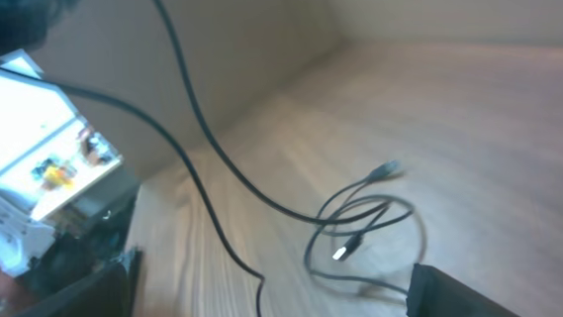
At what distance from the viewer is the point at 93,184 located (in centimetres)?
199.6

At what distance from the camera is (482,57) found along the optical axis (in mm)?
525

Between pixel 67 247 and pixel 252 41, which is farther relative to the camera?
pixel 252 41

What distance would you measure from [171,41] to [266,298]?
0.718 meters

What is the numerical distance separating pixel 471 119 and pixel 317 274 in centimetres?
28.8

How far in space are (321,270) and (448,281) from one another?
0.308 metres

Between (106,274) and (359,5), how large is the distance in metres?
0.878

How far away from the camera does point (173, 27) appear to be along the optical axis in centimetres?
83.6

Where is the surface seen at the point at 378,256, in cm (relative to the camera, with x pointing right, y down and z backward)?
(10.5, 10.5, -34.7)

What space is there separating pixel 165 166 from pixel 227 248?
1.788 feet

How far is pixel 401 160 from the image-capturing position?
442 mm

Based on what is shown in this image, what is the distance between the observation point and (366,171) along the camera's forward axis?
1.521ft

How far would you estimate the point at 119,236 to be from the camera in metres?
1.986

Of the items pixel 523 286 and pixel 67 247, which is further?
pixel 67 247

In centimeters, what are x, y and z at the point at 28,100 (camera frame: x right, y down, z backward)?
(-162.4, -37.1, -200.5)

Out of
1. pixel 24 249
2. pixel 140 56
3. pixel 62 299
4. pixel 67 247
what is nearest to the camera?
pixel 62 299

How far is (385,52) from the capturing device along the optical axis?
2.455ft

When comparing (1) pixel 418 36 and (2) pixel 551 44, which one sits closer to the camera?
(2) pixel 551 44

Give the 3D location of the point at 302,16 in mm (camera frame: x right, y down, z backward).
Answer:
(61, -417, -948)

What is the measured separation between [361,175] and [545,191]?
0.208 meters

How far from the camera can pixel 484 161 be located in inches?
14.48

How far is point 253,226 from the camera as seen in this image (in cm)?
50.8

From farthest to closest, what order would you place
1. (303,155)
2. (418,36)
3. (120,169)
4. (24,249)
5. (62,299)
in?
1. (120,169)
2. (418,36)
3. (303,155)
4. (24,249)
5. (62,299)
